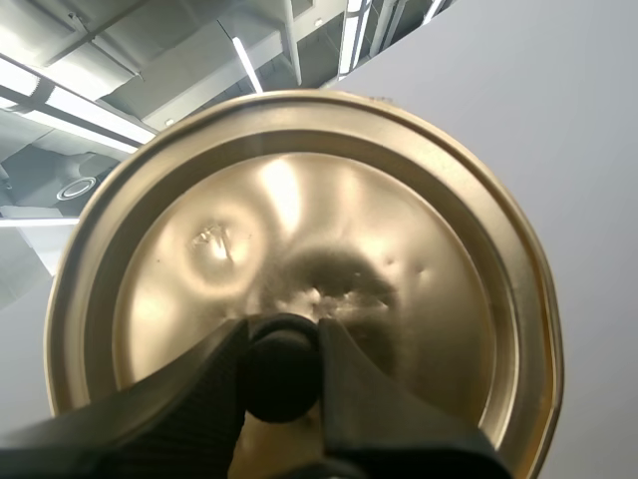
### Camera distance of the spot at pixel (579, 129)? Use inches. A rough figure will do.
16 in

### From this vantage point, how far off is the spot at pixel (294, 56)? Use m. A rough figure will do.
3.48 m

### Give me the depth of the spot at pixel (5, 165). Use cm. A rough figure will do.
262 cm

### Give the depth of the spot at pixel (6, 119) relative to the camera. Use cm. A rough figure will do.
222 cm

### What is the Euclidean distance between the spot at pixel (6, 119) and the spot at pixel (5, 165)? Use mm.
566 mm

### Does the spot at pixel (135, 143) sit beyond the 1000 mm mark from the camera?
yes

